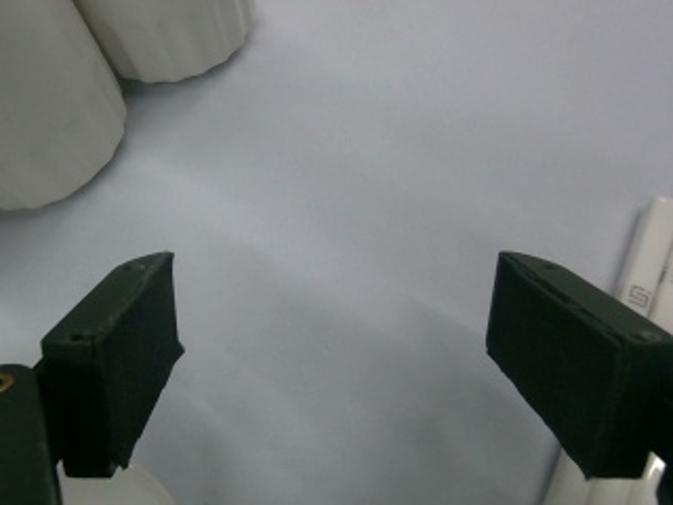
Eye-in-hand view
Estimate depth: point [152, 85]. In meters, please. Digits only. 0.159
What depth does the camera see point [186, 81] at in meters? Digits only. 0.160
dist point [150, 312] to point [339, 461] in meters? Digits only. 0.060
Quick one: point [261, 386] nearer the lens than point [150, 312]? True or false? false
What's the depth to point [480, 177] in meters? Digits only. 0.141
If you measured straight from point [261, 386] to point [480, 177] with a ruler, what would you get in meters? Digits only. 0.088
